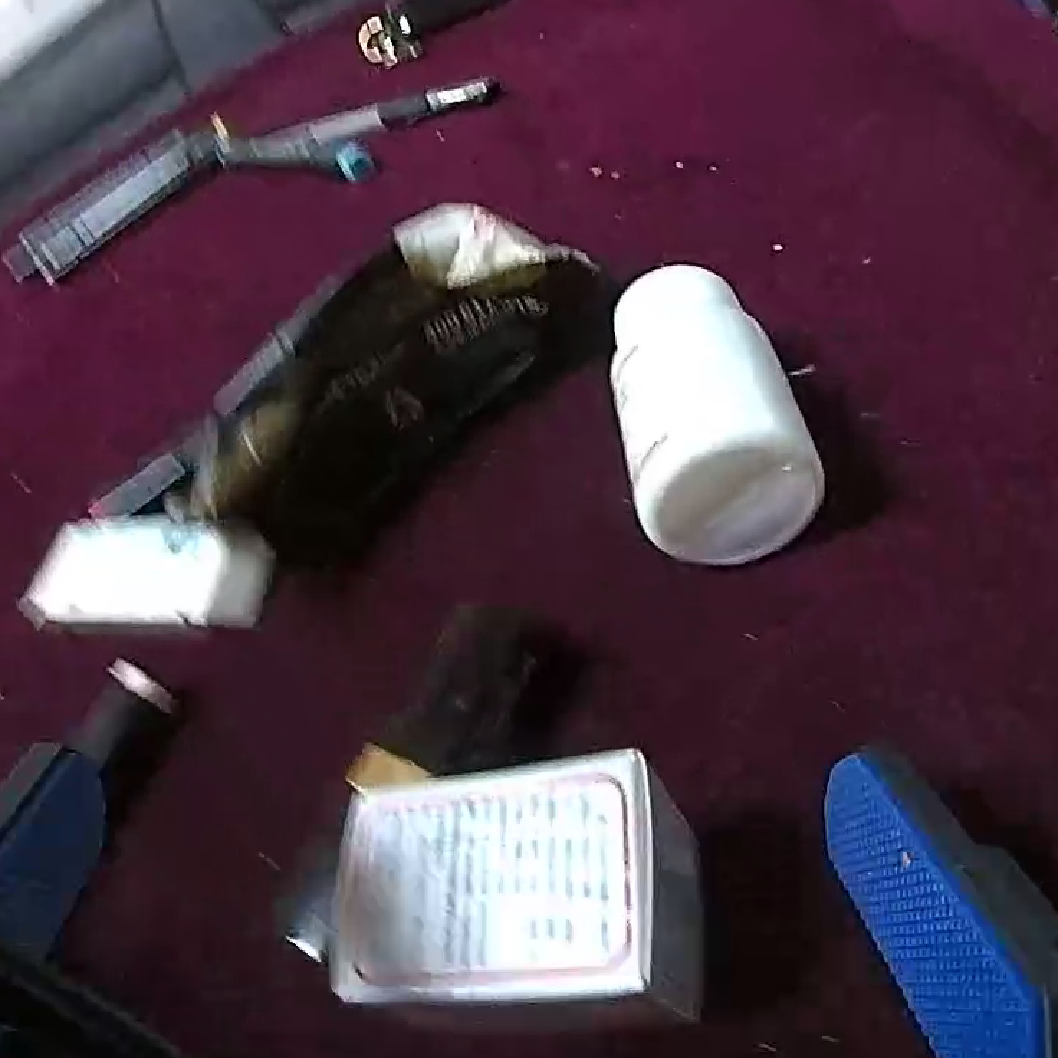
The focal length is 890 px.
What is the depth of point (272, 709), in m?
0.20
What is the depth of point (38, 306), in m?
0.50
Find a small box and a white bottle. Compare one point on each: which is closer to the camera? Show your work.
Small box: at (536, 886), depth ≈ 11.2 cm
White bottle: at (728, 483), depth ≈ 15.3 cm
Compare the depths: 11.2 < 15.3
Answer: small box
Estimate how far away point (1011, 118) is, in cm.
20.6
